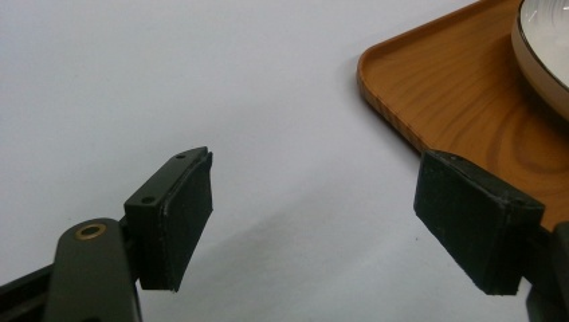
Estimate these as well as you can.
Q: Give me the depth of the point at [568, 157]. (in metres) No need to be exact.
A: Somewhere near 0.18m.
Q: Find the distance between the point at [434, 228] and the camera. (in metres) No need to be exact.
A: Close to 0.09m.
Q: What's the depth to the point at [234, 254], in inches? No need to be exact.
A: Its depth is about 5in.
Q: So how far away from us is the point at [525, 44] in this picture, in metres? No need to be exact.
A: Approximately 0.19m.
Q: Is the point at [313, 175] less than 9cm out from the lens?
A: no
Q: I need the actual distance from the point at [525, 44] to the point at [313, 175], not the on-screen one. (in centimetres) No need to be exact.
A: Roughly 17cm in a straight line.
